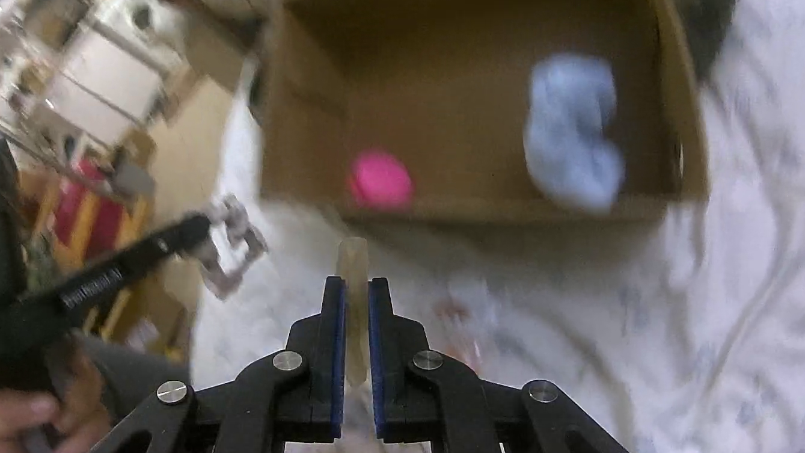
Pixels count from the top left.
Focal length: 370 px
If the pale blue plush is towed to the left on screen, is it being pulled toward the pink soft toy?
yes

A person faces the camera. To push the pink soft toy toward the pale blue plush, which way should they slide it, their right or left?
left

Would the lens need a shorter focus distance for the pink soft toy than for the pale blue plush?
no

